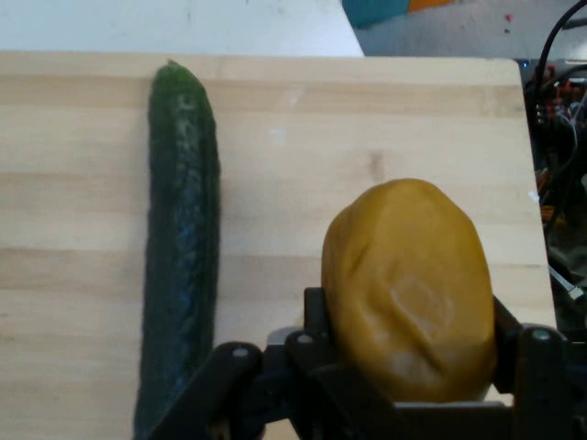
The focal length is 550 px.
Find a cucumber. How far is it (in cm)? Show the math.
Location: (178, 247)
Edge pixels: (146, 249), (218, 253)
Size in pixels = √((218 - 146)² + (253 - 249)²) = 72 px
Actual size ≈ 3.7 cm
Distance from the camera = focal length × actual size / size in pixels = 550 × 3.7 / 72 = 28.3 cm
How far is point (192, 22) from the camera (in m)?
0.402
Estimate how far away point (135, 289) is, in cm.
30.9
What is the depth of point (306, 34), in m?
0.398
